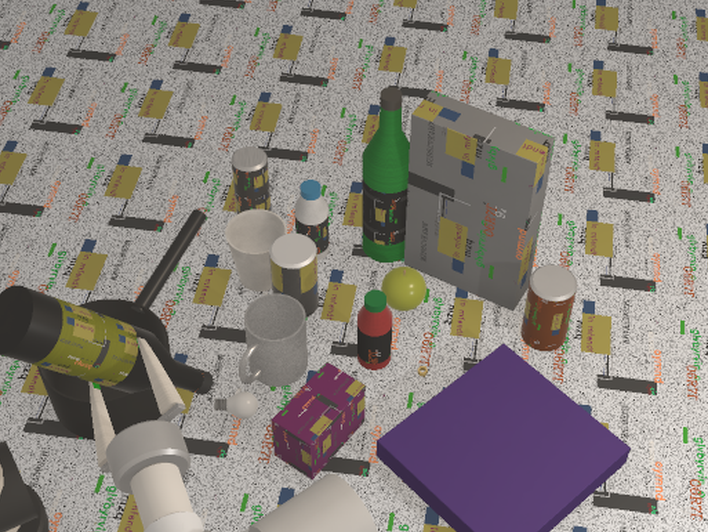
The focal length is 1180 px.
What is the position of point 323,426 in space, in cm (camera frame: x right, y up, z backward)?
(-3.8, -20.3, -149.5)

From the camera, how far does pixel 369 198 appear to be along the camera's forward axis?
1.703 m

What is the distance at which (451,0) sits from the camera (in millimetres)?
2226

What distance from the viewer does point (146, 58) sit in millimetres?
2106

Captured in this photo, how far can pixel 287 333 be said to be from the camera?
167.6 cm

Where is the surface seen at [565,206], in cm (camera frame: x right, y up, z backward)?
(33.8, 9.5, -187.0)

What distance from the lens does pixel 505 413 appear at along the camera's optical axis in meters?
1.561

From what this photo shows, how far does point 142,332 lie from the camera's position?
4.534 ft

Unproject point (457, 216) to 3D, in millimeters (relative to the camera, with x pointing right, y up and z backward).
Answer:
(146, 70, -1649)

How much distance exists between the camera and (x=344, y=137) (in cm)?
197.4

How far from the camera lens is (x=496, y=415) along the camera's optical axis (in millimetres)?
1560

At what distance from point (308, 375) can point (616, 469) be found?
442 mm

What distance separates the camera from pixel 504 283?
1695mm
